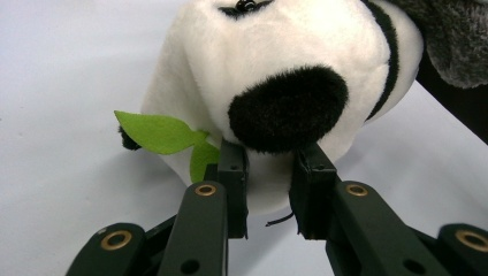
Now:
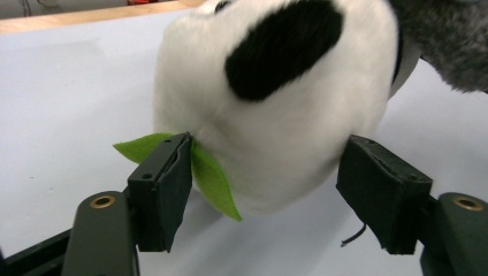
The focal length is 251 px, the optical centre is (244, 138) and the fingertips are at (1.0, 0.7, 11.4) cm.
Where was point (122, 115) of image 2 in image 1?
[111, 77]
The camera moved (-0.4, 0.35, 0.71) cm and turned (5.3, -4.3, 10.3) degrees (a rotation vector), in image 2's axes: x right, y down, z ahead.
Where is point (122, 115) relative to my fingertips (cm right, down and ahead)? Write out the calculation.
Same point in image 1: (111, 77)
Lens distortion: small
Without the rotation = (111, 77) rotated by (-5.3, 4.3, -10.3) degrees = (130, 124)
Disparity in y = 124 - 115 = 9 px, too small to triangulate
Estimated depth ~ 20.7 cm
Right of the camera = (x - centre x) * depth / focal length = (122 - 244) * 20.7 / 251 = -10.1 cm
Down from the camera = (y - centre y) * depth / focal length = (115 - 138) * 20.7 / 251 = -1.9 cm
Offset = (right, down, depth) - fingertips = (-10.1, -1.9, 20.7) - (1.0, 0.7, 11.4) = (-11.1, -2.6, 9.3) cm
Would the fingertips close on that exact spot? no
